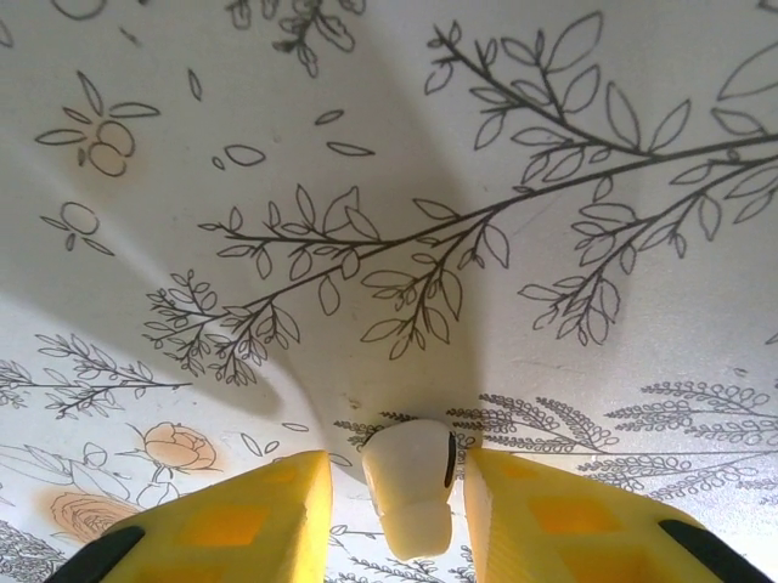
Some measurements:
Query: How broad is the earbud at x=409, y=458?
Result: The earbud at x=409, y=458: about 1.5 cm.
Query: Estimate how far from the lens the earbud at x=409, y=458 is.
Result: Estimated at 8.6 cm.
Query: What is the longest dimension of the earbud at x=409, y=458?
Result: Around 2.4 cm long.
